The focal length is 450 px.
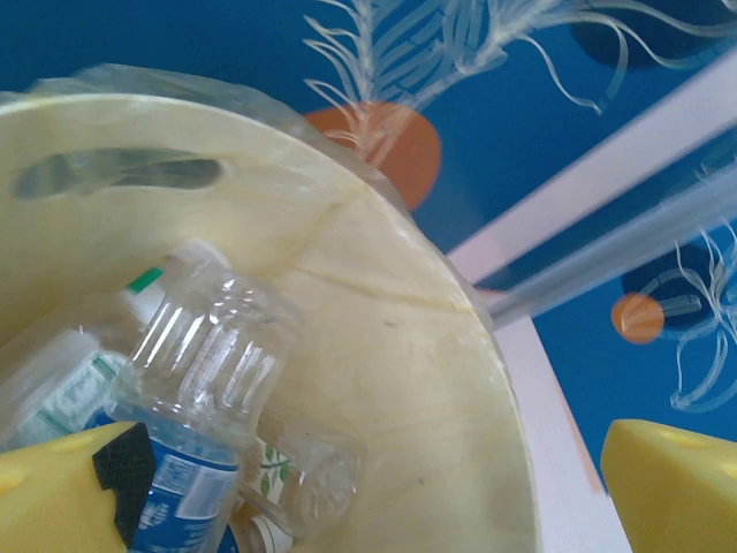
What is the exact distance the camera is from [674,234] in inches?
21.23

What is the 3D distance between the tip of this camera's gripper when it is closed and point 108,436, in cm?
5.1

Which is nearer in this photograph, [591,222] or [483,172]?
[483,172]

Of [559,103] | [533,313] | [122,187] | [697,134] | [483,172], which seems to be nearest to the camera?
[122,187]

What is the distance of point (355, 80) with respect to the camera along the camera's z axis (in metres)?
0.252

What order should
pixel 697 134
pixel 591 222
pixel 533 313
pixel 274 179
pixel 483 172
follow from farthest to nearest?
pixel 533 313
pixel 591 222
pixel 697 134
pixel 483 172
pixel 274 179

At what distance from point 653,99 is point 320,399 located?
332 mm

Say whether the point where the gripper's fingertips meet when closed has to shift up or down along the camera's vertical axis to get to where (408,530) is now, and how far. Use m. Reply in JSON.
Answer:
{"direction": "down", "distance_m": 0.101}

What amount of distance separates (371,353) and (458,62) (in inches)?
7.10

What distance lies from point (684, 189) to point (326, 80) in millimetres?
449

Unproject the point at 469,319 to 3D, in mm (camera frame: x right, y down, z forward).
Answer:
(55, 24, 251)

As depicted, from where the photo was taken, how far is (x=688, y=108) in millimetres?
363

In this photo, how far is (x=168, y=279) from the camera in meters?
0.257

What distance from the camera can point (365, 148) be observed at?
0.303 metres

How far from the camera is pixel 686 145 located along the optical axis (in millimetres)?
416

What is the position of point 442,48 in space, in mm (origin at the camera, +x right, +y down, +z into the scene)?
(41, -126, 249)

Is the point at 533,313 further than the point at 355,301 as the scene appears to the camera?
Yes

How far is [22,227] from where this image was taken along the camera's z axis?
18.9 cm

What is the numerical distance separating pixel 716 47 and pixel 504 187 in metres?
0.168

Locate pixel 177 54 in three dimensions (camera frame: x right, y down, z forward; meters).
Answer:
(-0.090, -0.104, 0.212)

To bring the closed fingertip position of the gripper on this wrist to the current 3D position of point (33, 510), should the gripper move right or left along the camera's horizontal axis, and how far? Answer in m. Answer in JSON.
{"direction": "left", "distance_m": 0.050}

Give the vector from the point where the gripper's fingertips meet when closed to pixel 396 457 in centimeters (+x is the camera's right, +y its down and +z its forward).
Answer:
(1.5, 7.2, 17.1)

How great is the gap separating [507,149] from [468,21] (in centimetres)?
12.8

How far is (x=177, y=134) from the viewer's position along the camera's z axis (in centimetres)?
19.7

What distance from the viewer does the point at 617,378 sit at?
1.904 feet

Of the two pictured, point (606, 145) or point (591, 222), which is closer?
point (606, 145)

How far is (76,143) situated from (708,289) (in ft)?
2.020
